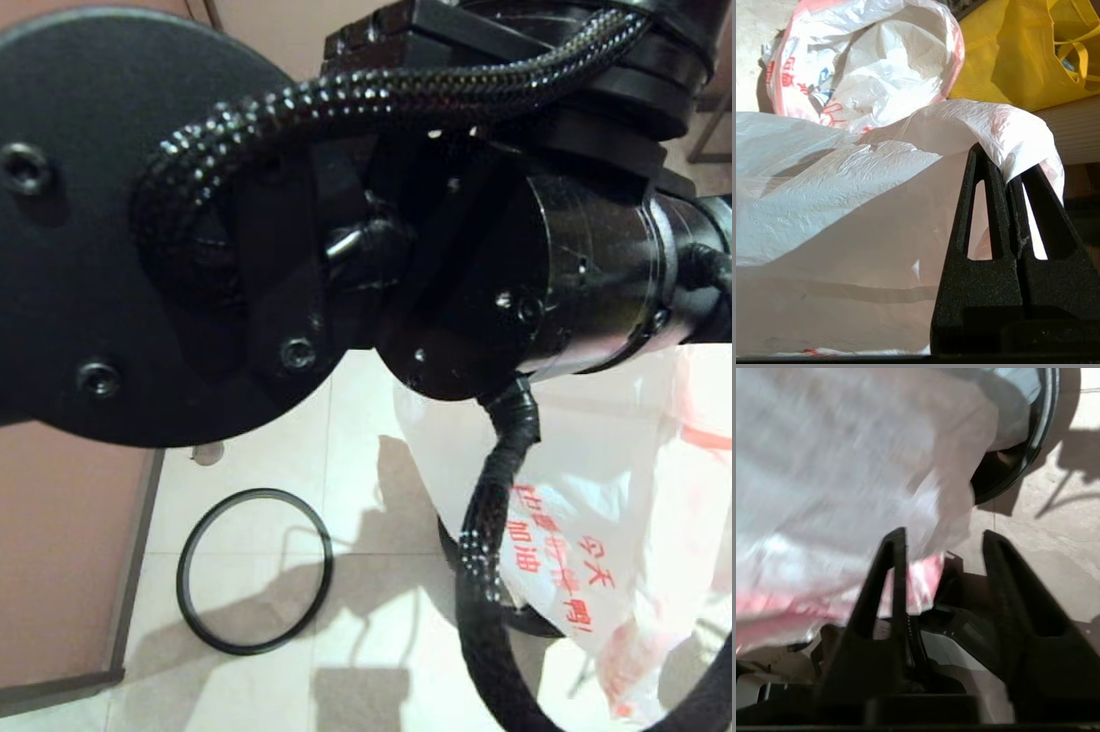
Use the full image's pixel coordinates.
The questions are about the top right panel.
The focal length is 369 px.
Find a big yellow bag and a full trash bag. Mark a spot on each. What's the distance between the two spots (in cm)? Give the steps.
Big yellow bag: pixel (1045, 41), depth ≈ 60.5 cm
Full trash bag: pixel (863, 58), depth ≈ 59.3 cm
Gap across the image ≈ 29.6 cm
Depth gap = 60.5 - 59.3 = 1.2 cm
Total distance = √(gap across the image² + depth gap²) = √(29.6² + 1.2²) = 29.6 cm
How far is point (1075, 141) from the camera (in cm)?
76.6
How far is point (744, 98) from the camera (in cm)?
67.2
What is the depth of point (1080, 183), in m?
1.208
